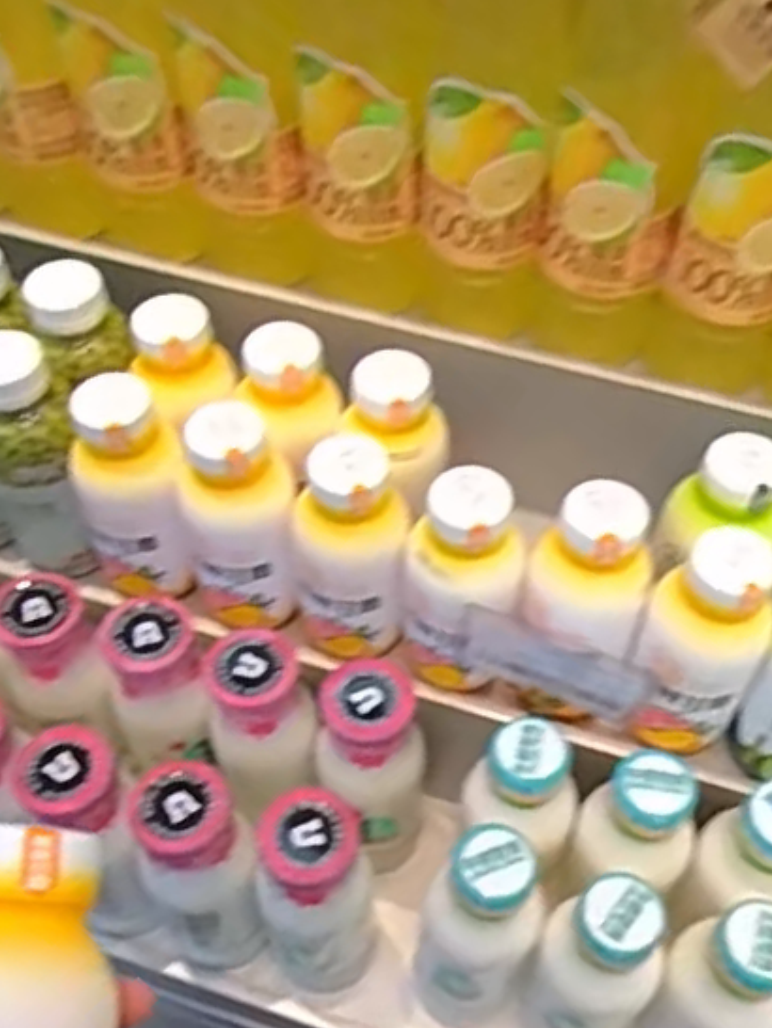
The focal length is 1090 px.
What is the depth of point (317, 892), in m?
0.558
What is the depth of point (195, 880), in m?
0.559
